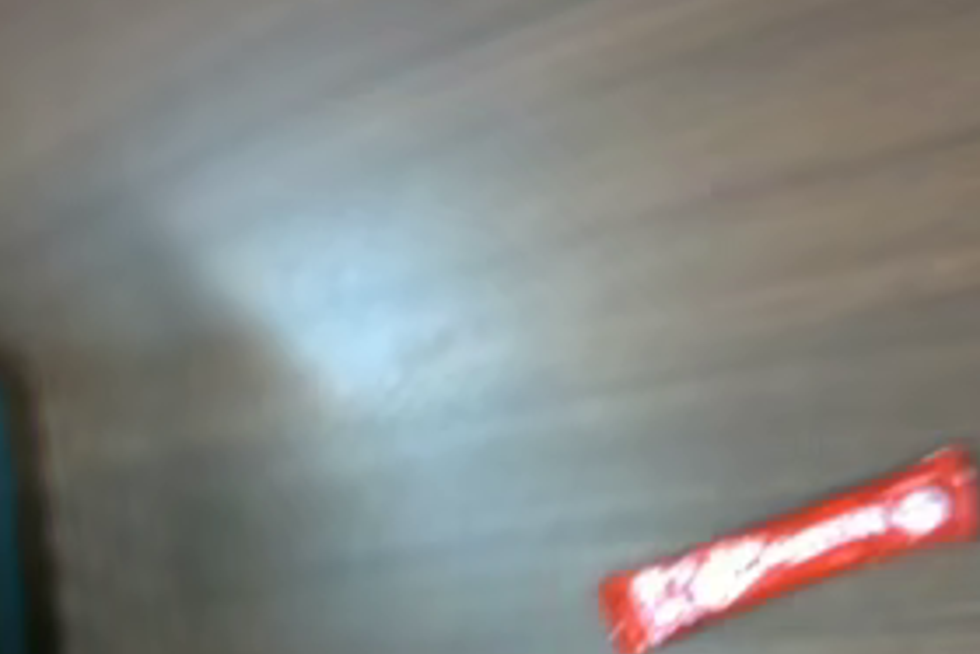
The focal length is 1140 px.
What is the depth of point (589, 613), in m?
0.50
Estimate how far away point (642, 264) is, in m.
0.48
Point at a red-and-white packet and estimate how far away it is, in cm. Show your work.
Pixel: (918, 512)
Endpoints: (608, 617), (977, 486)
Size in the image = √((977 - 608)² + (617 - 486)²) = 392 px
Actual size ≈ 15.8 cm
Depth = focal length · actual size / size in the image = 1140 · 15.8 / 392 = 45.9 cm
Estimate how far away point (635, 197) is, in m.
0.48
